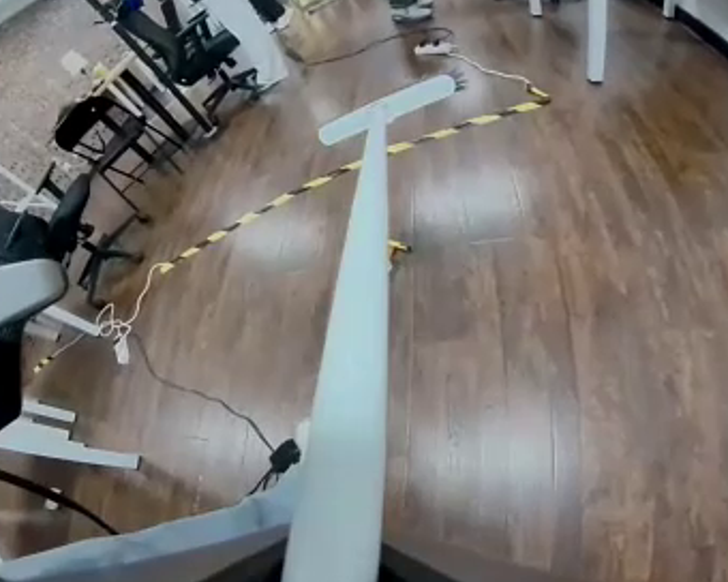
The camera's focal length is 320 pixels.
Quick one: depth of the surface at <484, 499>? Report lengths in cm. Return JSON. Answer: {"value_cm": 59.6}
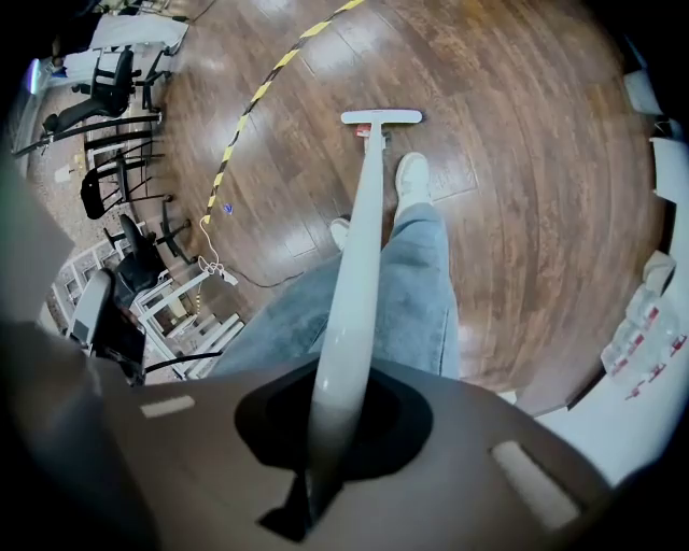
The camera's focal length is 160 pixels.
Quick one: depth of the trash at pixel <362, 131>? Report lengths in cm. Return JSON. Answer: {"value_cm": 44.0}
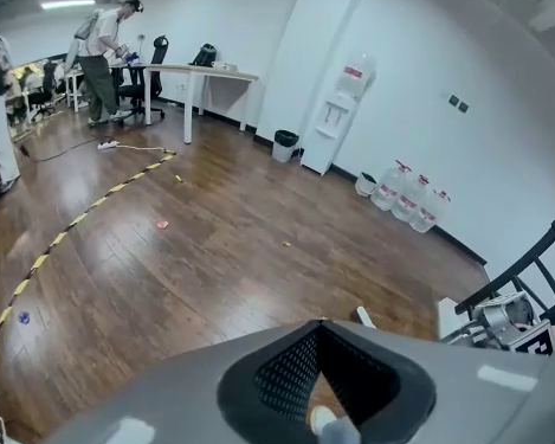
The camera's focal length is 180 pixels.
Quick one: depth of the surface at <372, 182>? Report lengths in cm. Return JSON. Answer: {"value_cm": 176.5}
